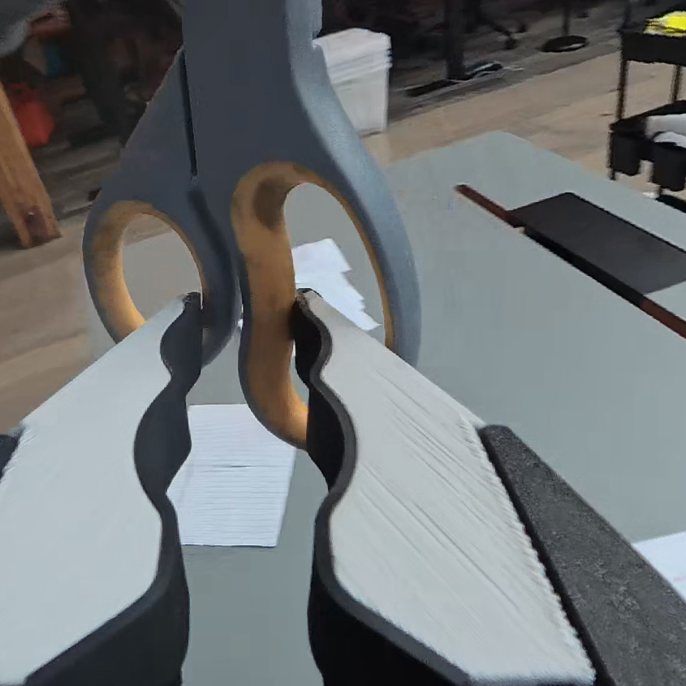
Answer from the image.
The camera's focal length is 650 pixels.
Please verify whether the lens is less than 54 centimetres from point (524,179). Return JSON. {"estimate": false}
Please verify whether the lens is less than 1000 centimetres from point (350,2). Return JSON. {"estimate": true}
Please verify whether the lens is less than 800 centimetres from point (77,110). Return JSON. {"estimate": true}
Please verify whether the lens is less than 49 centimetres from point (266,460). Return JSON. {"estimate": false}
